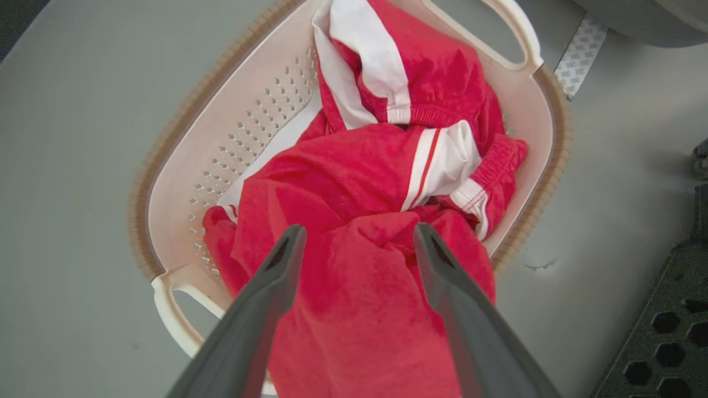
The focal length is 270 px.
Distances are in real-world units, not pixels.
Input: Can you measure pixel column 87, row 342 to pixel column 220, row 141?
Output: It comes to 318 millimeters.
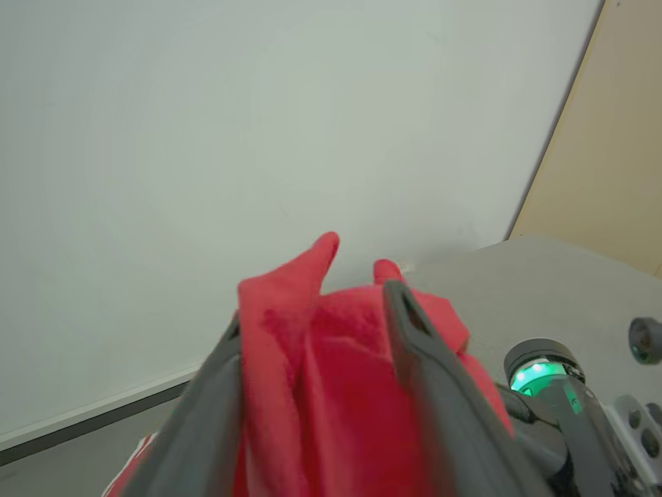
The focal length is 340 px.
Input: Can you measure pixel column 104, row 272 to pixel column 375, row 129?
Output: It comes to 638 millimeters.
